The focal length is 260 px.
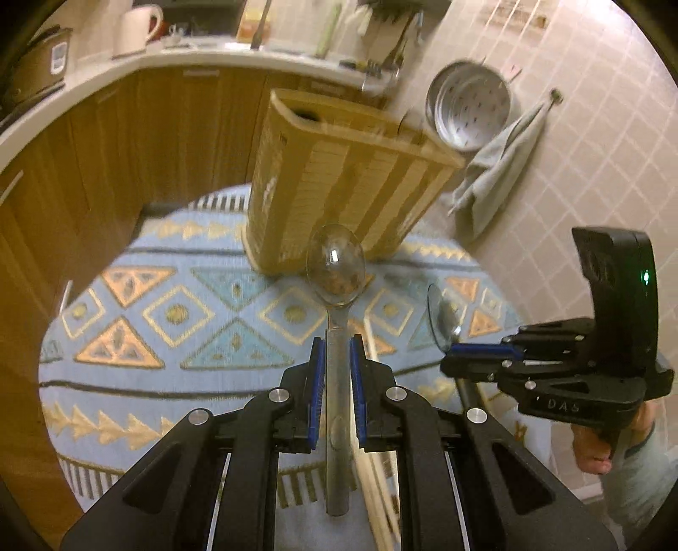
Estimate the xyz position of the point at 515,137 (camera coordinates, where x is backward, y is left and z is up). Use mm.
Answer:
(-407, -382, 311)

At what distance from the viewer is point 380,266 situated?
12.16 inches

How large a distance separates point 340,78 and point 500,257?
850 mm

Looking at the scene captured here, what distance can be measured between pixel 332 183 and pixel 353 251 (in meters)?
0.06

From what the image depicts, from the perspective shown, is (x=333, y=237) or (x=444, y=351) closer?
(x=333, y=237)

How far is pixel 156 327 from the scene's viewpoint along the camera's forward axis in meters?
0.17

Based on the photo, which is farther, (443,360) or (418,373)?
(418,373)

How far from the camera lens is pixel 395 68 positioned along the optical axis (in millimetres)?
699

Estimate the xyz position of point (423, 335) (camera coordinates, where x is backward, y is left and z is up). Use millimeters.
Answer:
(-271, -93, -60)

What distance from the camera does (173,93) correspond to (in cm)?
62.8

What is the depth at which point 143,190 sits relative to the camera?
2.991 ft

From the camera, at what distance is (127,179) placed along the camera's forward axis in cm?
71.6

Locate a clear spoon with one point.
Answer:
(336, 271)

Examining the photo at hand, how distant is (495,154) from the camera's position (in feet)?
1.46

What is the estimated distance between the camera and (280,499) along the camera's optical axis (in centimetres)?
13.3

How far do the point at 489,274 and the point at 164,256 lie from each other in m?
0.66

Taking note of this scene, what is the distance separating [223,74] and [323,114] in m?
0.86

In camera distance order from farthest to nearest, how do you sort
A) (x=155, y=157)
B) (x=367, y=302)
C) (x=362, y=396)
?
(x=155, y=157) > (x=367, y=302) > (x=362, y=396)

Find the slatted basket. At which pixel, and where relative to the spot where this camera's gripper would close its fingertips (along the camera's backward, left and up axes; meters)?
(339, 182), offset (-0.047, 0.000, 0.105)
